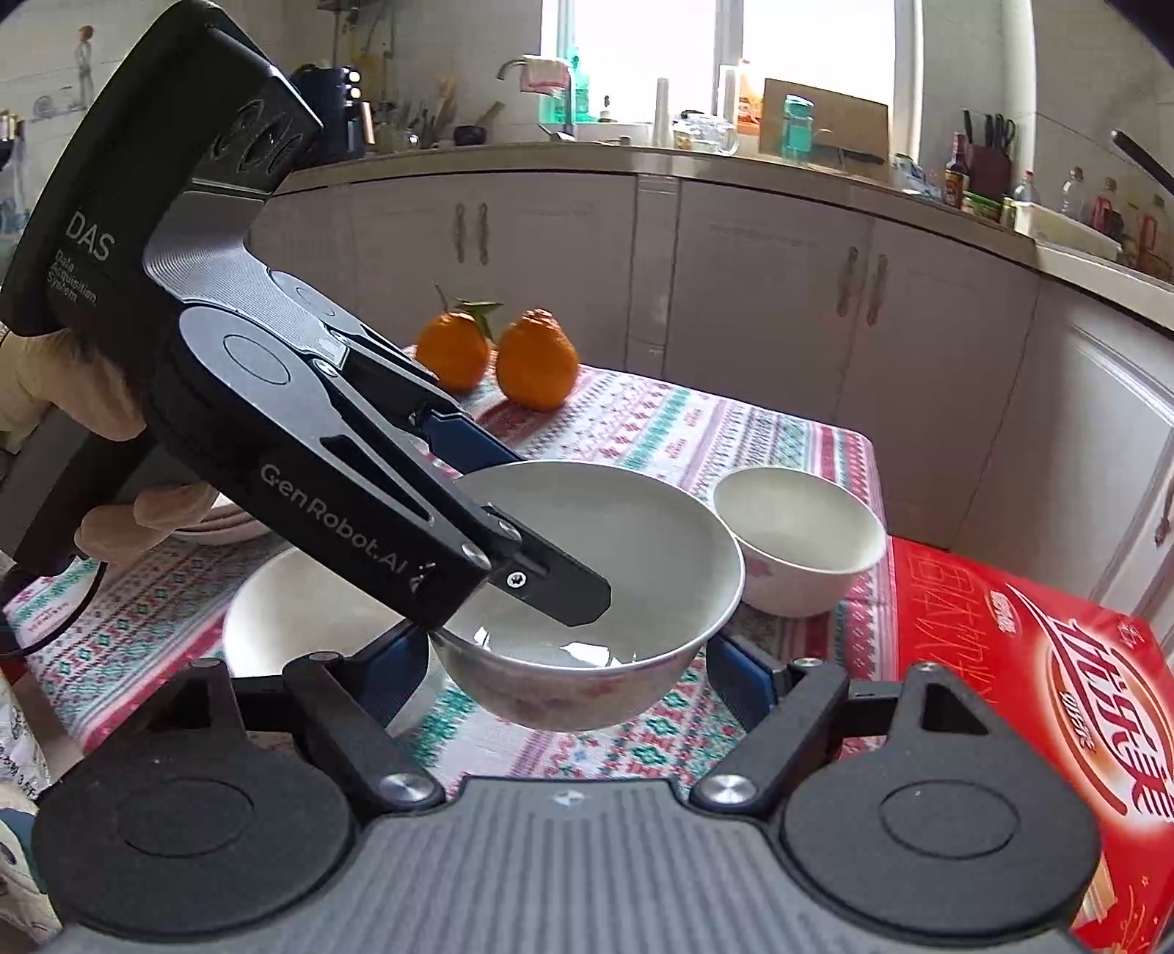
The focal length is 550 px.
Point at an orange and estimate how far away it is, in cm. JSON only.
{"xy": [536, 356], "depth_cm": 48.1}
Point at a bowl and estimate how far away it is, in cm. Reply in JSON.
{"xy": [805, 534], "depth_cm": 33.6}
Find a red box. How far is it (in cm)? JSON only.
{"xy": [984, 621], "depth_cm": 30.5}
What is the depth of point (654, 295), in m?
1.05
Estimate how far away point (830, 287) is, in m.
0.90
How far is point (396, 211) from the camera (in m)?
1.13
